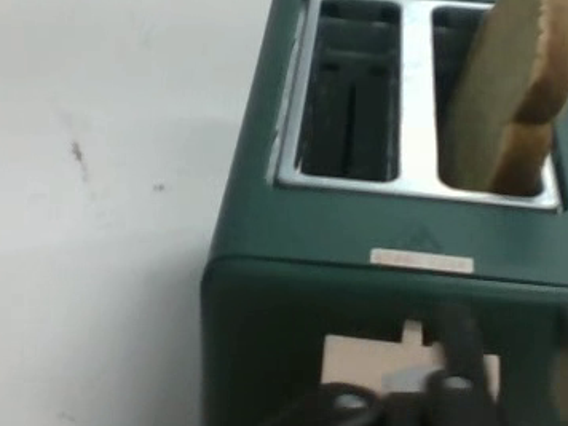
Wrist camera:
Length of the straight line joining the spot at column 157, row 184 and the spot at column 530, row 157? I need it in centimetres. A rough figure will do. -> The segment joining the spot at column 157, row 184 and the spot at column 530, row 157 has a length of 29 cm.
So how far away from us is the spot at column 24, row 152 in this picture? I need it in centimetres. A rough figure will do. -> The camera's distance to the spot at column 24, row 152 comes out to 57 cm.
I want the depth gap: how far behind the lever at column 362, row 370 is the bread at column 514, row 83? I need it in centimetres. A rough figure will do. -> The range offset of the bread at column 514, row 83 beyond the lever at column 362, row 370 is 5 cm.
what depth is the toaster at column 404, row 209 at
I need it in centimetres. A rough figure will do. -> Measured from the camera, the toaster at column 404, row 209 is 30 cm away.
